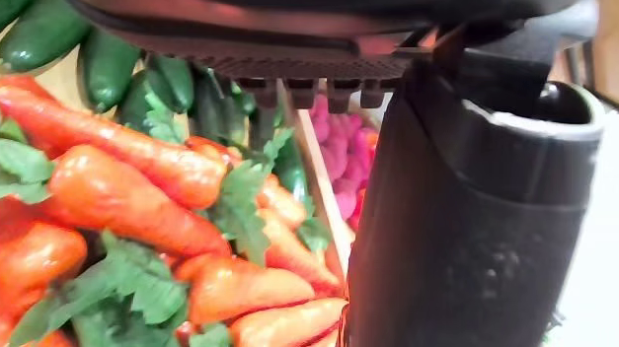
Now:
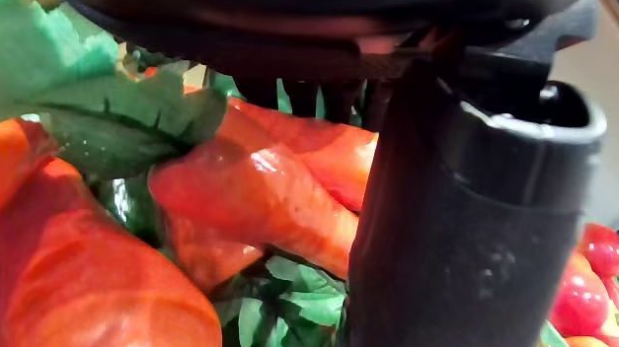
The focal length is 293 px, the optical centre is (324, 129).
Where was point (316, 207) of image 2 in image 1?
[145, 188]
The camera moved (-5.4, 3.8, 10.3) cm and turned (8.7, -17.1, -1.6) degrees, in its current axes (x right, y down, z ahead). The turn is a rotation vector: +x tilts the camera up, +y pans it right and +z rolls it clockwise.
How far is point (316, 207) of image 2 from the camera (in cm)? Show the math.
In image 1: (145, 188)
Lens distortion: small
Without the rotation = (145, 188) rotated by (-8.7, 17.1, 1.6) degrees = (243, 222)
Shift in x = 243 - 316 = -73 px
Pixels from centre = 243 - 324 = -81 px
Depth = (focal length × move right - pixels from centre × move ahead) / shift = (293 × (-5.4) - (-81) × 10.3) / (-73) = (-1582.2 - (-834.3)) / (-73) = -747.9 / (-73) = 10.2 cm
